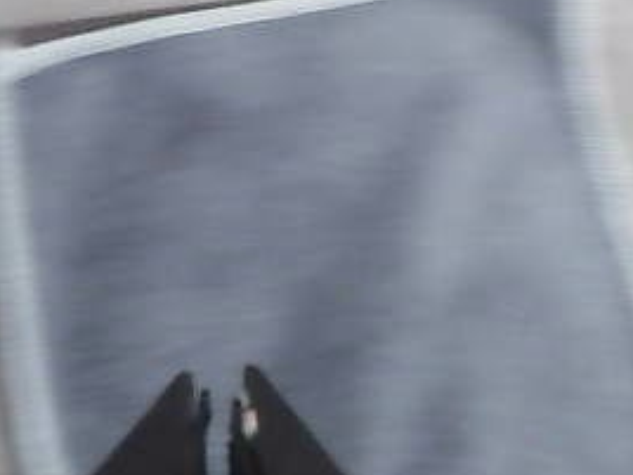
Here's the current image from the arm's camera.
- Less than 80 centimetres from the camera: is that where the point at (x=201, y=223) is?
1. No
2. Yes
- 2. Yes
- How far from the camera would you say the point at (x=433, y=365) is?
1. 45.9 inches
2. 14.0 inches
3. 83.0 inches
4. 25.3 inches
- 2. 14.0 inches
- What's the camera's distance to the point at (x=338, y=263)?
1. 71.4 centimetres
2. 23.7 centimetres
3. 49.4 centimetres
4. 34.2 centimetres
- 4. 34.2 centimetres
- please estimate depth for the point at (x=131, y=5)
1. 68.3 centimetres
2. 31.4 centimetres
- 2. 31.4 centimetres
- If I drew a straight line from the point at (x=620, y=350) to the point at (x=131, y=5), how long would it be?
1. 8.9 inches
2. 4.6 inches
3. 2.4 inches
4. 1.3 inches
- 1. 8.9 inches
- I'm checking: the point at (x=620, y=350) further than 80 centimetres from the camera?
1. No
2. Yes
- 1. No
